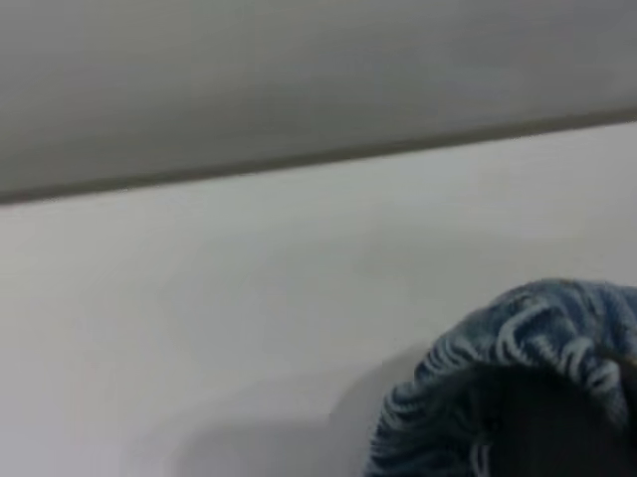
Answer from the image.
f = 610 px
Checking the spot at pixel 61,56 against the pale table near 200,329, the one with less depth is the pale table near 200,329.
